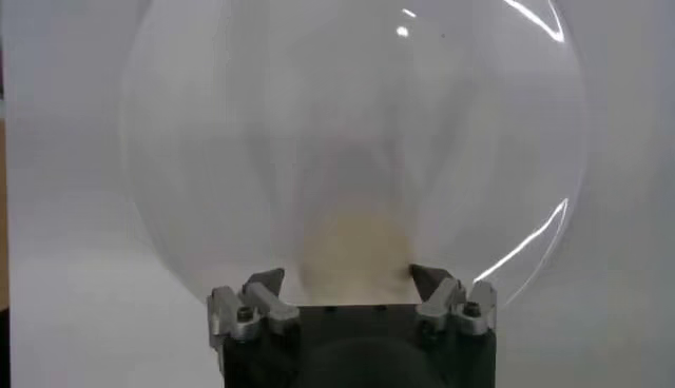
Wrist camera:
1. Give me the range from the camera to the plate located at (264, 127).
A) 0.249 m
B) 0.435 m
A
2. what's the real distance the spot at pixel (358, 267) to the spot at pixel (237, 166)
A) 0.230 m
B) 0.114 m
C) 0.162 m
B
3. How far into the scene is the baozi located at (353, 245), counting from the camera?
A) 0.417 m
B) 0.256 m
B
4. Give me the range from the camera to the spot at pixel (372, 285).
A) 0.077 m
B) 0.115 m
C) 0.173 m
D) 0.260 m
D
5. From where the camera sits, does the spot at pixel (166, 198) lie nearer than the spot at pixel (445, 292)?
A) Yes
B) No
B
